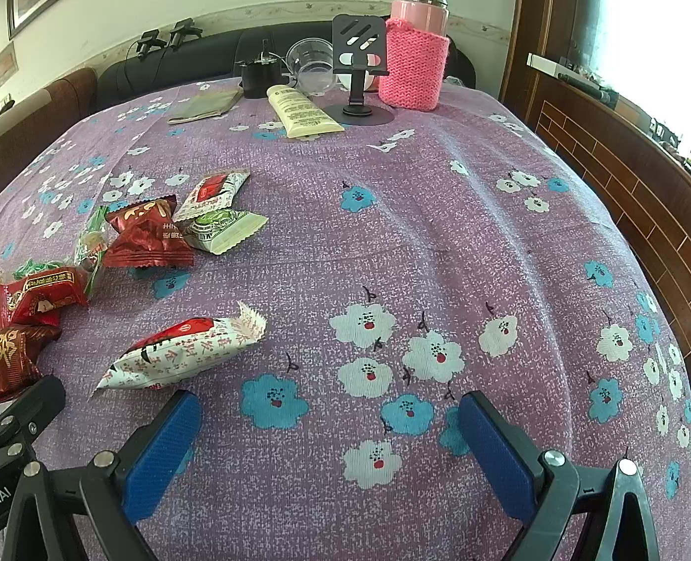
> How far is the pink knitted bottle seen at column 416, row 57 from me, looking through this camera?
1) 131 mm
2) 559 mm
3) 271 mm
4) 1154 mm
3
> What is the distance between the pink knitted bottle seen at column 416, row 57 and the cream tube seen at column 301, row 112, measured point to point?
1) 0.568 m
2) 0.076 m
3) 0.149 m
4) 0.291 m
3
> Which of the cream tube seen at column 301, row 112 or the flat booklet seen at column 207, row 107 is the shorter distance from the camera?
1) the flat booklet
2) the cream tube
2
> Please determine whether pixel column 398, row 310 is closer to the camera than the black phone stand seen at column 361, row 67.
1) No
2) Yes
2
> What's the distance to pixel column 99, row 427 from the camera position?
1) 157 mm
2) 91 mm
2
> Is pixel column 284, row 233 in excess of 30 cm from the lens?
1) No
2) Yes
1
